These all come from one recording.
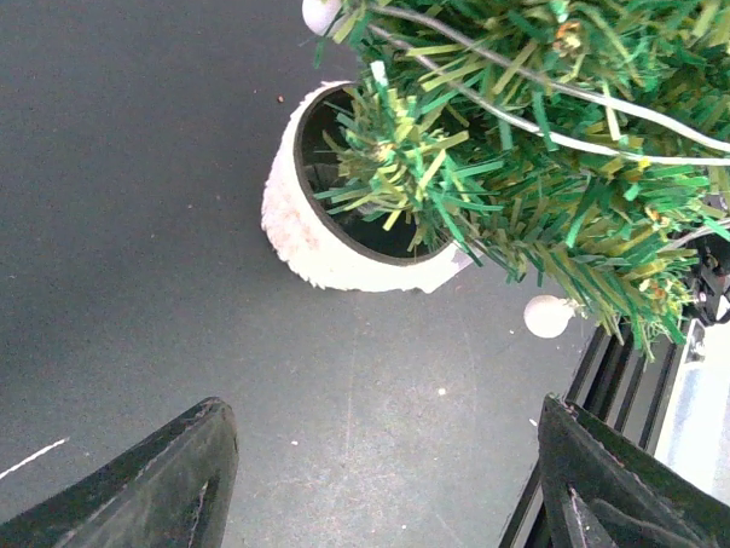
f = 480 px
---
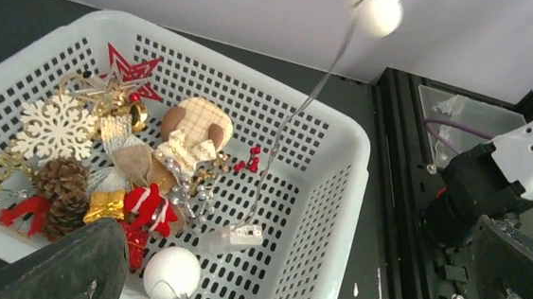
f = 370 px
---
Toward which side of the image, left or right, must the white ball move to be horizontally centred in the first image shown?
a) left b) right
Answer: a
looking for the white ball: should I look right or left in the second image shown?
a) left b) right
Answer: a
